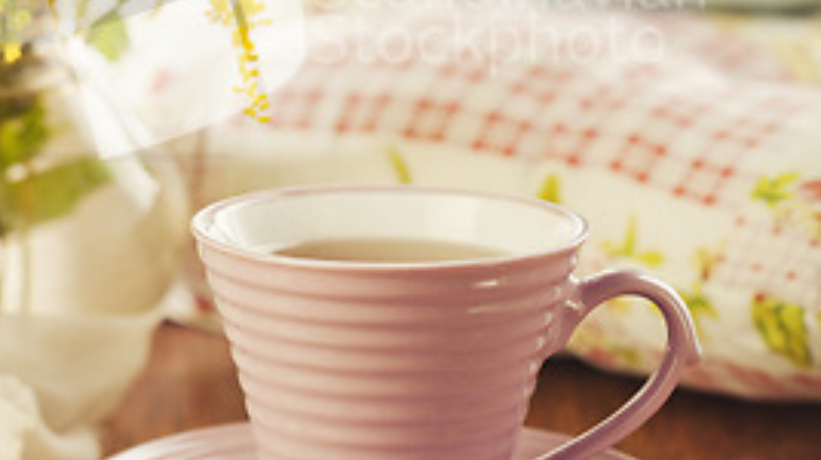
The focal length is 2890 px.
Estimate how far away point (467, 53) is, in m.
0.92
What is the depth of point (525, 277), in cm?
67.0
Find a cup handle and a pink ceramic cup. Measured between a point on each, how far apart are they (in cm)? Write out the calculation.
Cup handle: at (623, 415), depth ≈ 70.2 cm
Pink ceramic cup: at (408, 366), depth ≈ 66.7 cm
Gap across the image ≈ 5.6 cm
Depth gap = 70.2 − 66.7 = 3.5 cm
Straight-line distance = √(gap across the image² + depth gap²) = √(5.6² + 3.5²) = 6.6 cm
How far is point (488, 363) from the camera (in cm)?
67.3
